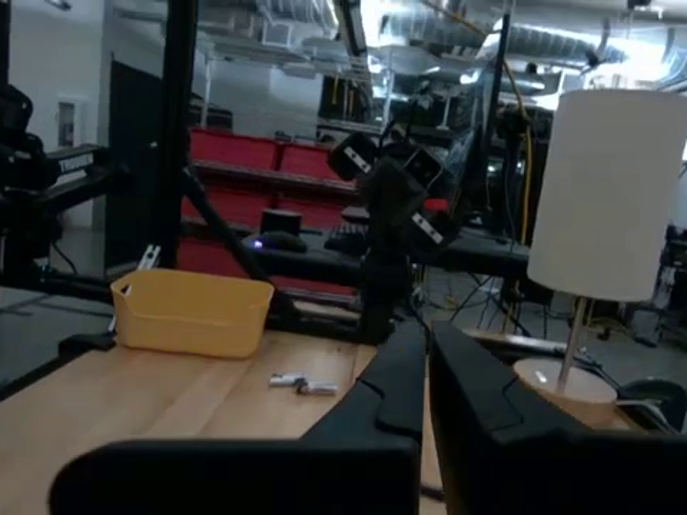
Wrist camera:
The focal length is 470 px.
Distance of the spot at pixel (161,435) from the lens, in feet?
Around 1.4 ft
Determine the additional camera distance of the spot at pixel (620,361) over the spot at pixel (199,170). Give it in feet.
Around 3.0 ft
The spot at pixel (216,202) is how far from the spot at pixel (161,435), in feet?
Around 7.2 ft
i need the depth for the spot at pixel (216,202)
Give it in feet.
Around 8.2 ft
How far from the spot at pixel (620,361) is the spot at pixel (266,170), in feet?
Around 9.6 ft
Of the spot at pixel (547,411) and the spot at pixel (266,170), which sits deeper in the scene?
The spot at pixel (266,170)
